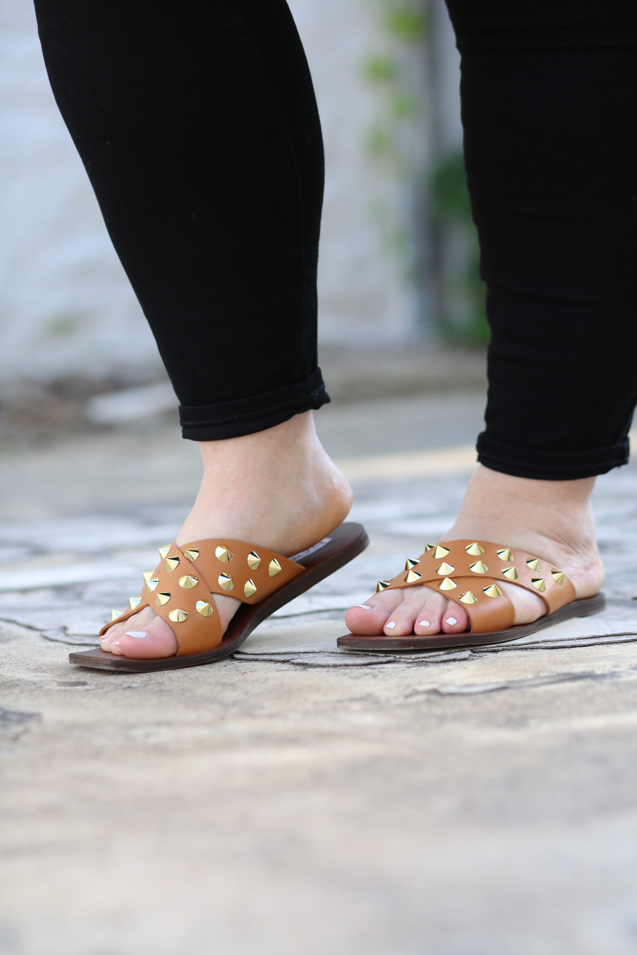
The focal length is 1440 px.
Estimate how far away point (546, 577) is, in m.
1.081
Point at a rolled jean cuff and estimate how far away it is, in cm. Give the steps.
Position in the image: (550, 460)
Opposite edges: (477, 459), (627, 462)
Size in pixels = √((627 - 477)² + (462 - 459)²) = 150 px
Actual size ≈ 11.2 cm
Distance from the camera = focal length · actual size / size in pixels = 1440 · 11.2 / 150 = 107.5 cm
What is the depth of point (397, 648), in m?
1.019
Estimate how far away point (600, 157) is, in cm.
103.7
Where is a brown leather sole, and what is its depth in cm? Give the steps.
Position in the image: (246, 614)
Opposite edges: (80, 666), (367, 542)
Size in pixels = √((367 - 80)² + (666 - 542)²) = 313 px
Actual size ≈ 23.4 cm
Distance from the camera = focal length · actual size / size in pixels = 1440 · 23.4 / 313 = 107.7 cm
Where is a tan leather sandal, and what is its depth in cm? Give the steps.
Position in the image: (229, 578)
Opposite edges: (69, 658), (364, 532)
Size in pixels = √((364 - 69)² + (658 - 532)²) = 321 px
Actual size ≈ 23.2 cm
Distance from the camera = focal length · actual size / size in pixels = 1440 · 23.2 / 321 = 104.1 cm
